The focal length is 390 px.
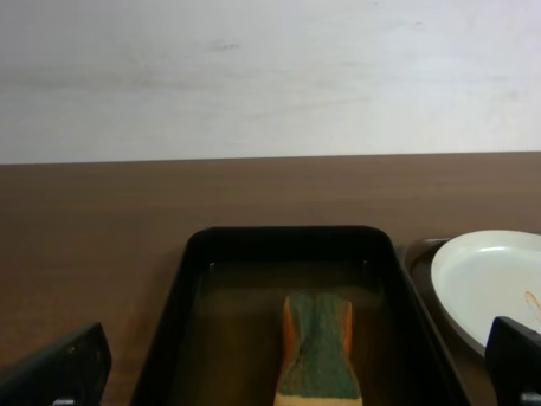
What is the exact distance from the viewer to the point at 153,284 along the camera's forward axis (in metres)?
0.370

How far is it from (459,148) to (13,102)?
2.270ft

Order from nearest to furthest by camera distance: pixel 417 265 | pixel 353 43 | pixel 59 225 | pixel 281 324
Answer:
pixel 281 324 → pixel 417 265 → pixel 59 225 → pixel 353 43

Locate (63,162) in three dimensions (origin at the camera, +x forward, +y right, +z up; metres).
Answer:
(0.626, -0.323, 0.063)

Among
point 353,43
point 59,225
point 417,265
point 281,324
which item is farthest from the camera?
point 353,43

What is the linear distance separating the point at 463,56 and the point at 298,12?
0.255m

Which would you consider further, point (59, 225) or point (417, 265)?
point (59, 225)

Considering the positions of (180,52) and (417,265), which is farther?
(180,52)

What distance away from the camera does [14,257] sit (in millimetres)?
414

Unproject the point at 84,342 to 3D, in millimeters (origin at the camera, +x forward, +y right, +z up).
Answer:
(87, -41, -31)

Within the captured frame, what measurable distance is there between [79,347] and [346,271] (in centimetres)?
30.8

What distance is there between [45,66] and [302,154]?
38.6 cm

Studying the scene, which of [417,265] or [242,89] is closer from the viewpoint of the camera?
[417,265]

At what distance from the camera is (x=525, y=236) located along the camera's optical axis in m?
0.375

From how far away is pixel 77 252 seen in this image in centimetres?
41.8

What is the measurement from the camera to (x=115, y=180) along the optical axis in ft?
1.863

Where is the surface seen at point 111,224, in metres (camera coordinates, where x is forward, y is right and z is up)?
(0.466, -0.185, -0.025)

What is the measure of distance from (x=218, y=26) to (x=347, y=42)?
181mm

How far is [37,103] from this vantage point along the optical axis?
579 mm

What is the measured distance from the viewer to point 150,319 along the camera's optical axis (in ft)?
1.088

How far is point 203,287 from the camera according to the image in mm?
359

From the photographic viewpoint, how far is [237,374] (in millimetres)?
278

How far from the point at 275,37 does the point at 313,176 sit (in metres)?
0.203
